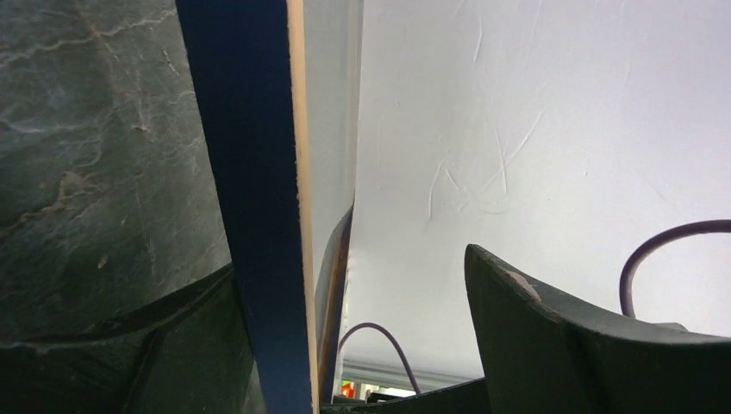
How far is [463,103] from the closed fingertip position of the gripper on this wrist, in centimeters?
46.1

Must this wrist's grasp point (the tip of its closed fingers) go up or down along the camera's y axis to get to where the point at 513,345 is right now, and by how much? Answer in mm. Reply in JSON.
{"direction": "down", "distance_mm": 17}

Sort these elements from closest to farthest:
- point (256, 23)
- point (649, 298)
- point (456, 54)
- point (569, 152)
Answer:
point (256, 23) → point (456, 54) → point (569, 152) → point (649, 298)

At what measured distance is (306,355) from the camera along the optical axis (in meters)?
0.104

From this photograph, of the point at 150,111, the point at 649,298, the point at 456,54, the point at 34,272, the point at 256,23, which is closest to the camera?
the point at 256,23

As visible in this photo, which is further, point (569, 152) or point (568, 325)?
point (569, 152)

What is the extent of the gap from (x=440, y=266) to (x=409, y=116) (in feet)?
0.905

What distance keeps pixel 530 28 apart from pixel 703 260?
19.19 inches

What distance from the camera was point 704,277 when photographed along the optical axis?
0.629 m

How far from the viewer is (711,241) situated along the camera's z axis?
601mm

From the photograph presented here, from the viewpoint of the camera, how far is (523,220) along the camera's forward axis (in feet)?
2.036

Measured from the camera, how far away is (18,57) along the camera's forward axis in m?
0.069

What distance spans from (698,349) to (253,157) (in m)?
0.070

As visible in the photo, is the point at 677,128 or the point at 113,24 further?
the point at 677,128

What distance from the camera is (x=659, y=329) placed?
0.224ft

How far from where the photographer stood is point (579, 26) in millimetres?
497

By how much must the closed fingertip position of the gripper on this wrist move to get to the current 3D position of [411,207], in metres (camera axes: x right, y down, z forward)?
(0.070, -0.020, 0.483)

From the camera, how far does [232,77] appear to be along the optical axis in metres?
0.061

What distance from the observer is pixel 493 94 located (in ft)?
1.783

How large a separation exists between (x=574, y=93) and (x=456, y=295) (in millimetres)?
390

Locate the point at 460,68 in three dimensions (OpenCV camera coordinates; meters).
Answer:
(0.128, -0.200, 0.533)

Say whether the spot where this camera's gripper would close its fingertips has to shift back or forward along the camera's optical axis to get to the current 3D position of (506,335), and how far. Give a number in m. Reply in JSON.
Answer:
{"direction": "back", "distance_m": 0.048}

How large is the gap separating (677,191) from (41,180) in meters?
0.737

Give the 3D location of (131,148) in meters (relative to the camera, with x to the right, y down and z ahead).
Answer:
(-0.065, -0.016, 0.100)

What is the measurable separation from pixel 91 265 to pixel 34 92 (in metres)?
0.042

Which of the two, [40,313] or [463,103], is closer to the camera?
[40,313]

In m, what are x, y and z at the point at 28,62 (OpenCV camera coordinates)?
(-0.065, -0.028, 0.071)
